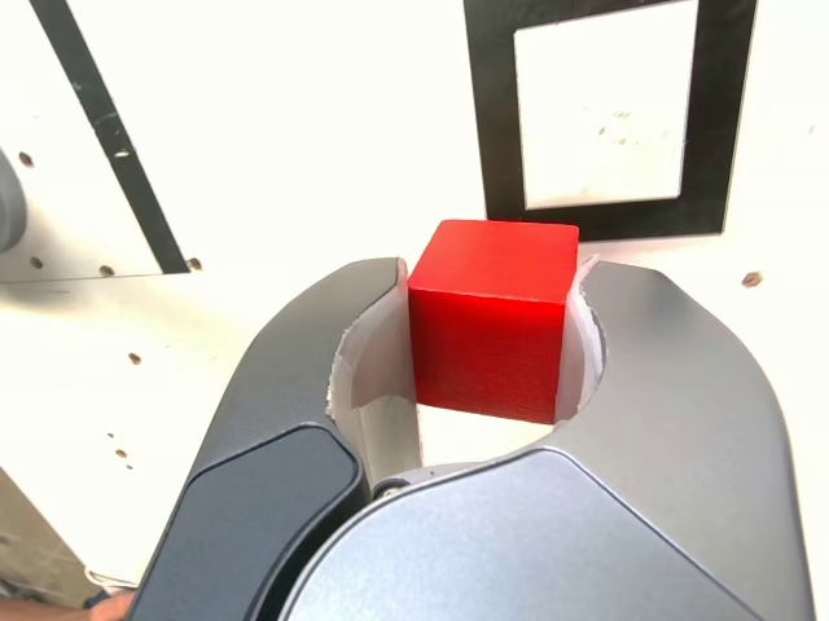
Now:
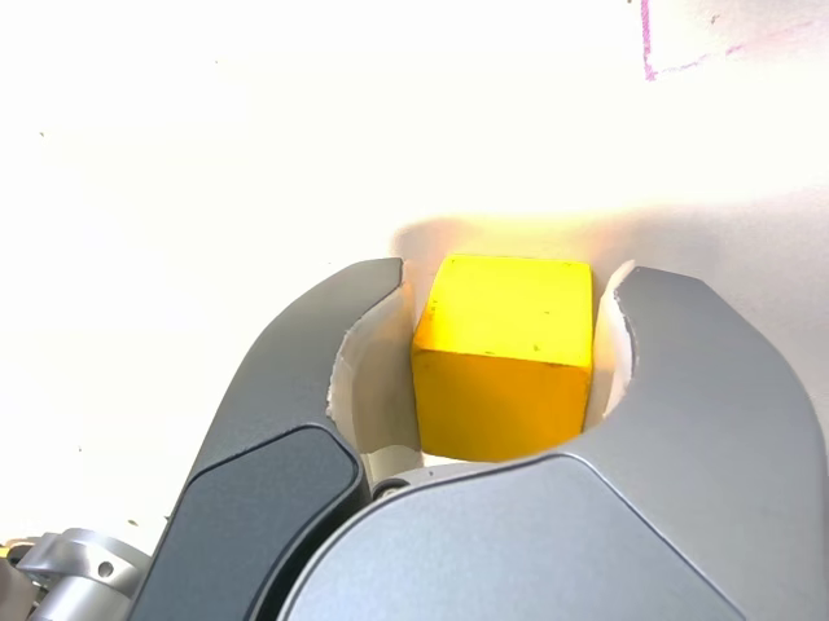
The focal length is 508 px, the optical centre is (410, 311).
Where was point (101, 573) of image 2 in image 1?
out of view
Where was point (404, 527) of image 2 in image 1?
moved
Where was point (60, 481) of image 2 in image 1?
out of view
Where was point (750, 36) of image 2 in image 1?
out of view
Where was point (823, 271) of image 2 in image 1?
out of view
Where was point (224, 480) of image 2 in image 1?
on the gripper
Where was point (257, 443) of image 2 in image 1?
on the gripper
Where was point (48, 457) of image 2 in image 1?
out of view
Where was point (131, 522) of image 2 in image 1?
out of view
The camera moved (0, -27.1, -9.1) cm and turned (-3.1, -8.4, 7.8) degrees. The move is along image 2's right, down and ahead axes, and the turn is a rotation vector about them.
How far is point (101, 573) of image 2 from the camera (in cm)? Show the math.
Match in image 1: out of view, so can't triangulate
Depth: about 37.4 cm
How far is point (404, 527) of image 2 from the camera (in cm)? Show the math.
Match in image 1: it moved, so can't triangulate
Depth: about 5.7 cm
